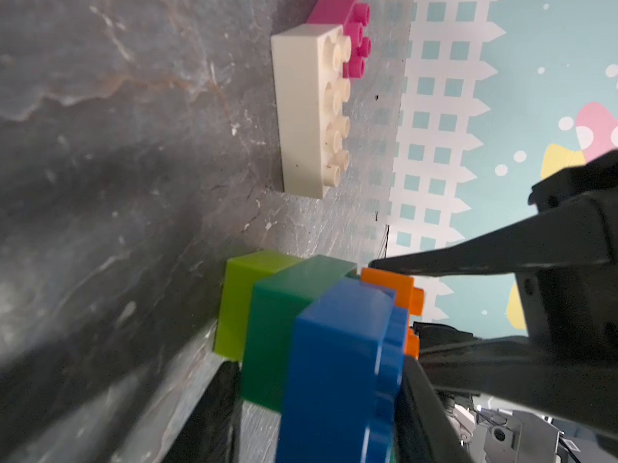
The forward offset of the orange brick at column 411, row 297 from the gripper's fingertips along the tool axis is 0.04 m.
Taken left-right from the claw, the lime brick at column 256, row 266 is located 0.02 m to the left.
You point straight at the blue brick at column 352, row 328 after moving 0.01 m to the right and 0.02 m up.
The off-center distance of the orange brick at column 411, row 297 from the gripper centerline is 0.04 m to the right.
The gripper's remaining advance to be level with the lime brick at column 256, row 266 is 0.03 m.
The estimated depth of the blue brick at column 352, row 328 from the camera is 0.09 m.
